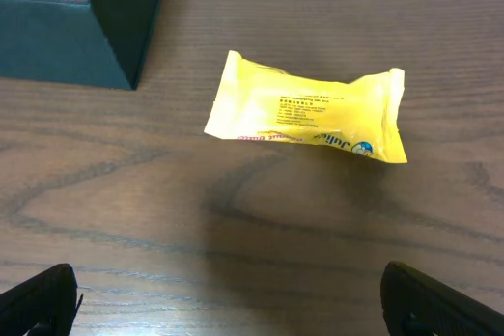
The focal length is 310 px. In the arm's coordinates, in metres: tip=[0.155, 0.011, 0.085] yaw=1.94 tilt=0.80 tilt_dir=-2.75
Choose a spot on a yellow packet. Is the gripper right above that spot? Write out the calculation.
Yellow packet: pixel (275, 106)
Spot straight below the gripper: (228, 290)
Gap right in the picture ≈ 0.031 m
Gap up in the picture ≈ 0.111 m
Picture right, in the arm's axes = (cos(yaw), sin(yaw)) = (cos(1.94), sin(1.94)) = (-0.361, 0.933)
Picture up, in the arm's axes = (-sin(yaw), cos(yaw)) = (-0.933, -0.361)
Move = gap right * picture right + gap up * picture up = 0.031 * (-0.361, 0.933) + 0.111 * (-0.933, -0.361) = (-0.115, -0.011) m
Target = tip + move = (0.155, 0.011) + (-0.115, -0.011) = (0.040, 0.000) m
Distance to move = sqrt((-0.115)^2 + (-0.011)^2) = 0.116 m
Lined up (within 0.02 m)? 0.116 >= 0.02, so no
